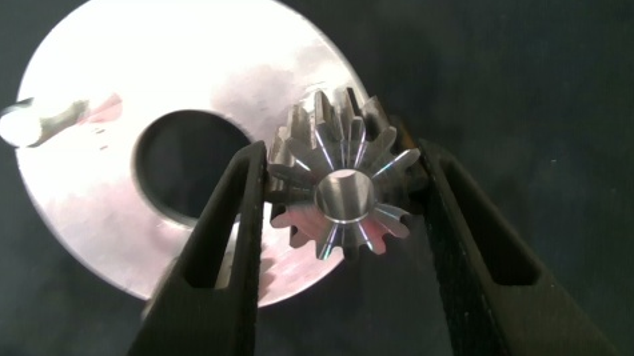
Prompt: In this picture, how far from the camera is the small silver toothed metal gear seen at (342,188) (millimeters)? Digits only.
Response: 106

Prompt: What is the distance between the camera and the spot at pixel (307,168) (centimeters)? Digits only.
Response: 10.6

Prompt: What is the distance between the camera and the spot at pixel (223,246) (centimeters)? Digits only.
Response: 9.0

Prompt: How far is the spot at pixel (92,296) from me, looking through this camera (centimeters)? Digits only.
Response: 19.7

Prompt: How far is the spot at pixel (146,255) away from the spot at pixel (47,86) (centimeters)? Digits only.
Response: 7.5

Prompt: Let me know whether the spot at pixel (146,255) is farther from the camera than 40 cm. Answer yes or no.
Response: No

